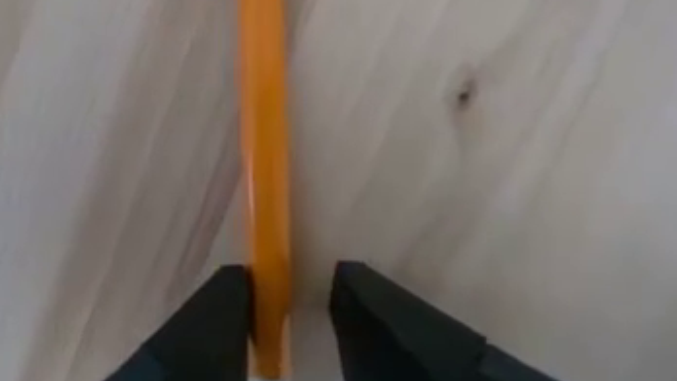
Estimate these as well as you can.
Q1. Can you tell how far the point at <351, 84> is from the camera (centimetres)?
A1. Maybe 10.6 centimetres.

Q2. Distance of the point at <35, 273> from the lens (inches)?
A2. The point at <35, 273> sits about 4.2 inches away.

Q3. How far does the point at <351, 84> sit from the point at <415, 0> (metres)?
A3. It comes to 0.017 metres.

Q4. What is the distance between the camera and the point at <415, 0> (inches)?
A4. The point at <415, 0> sits about 4.1 inches away.

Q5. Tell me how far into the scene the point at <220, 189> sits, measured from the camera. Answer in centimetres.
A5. It's roughly 10.7 centimetres from the lens.

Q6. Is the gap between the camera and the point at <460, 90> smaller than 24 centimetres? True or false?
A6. True

